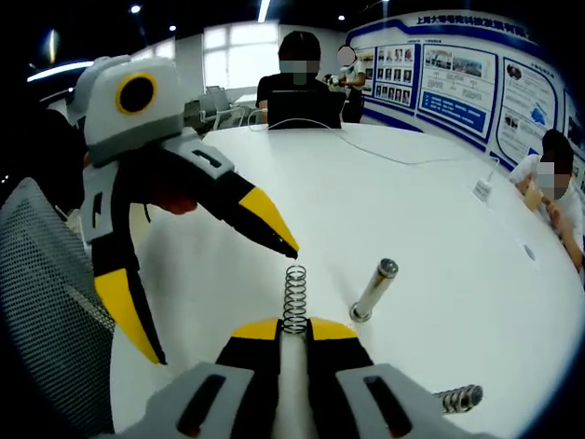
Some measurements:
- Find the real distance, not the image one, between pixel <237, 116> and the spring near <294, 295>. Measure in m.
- around 2.588 metres
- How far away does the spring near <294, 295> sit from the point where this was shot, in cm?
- around 14.0 centimetres
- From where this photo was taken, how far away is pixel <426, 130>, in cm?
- around 201.6 centimetres
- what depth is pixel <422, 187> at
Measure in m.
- around 0.279 metres
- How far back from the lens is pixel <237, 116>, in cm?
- around 220.4 centimetres
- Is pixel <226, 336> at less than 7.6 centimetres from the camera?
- nope
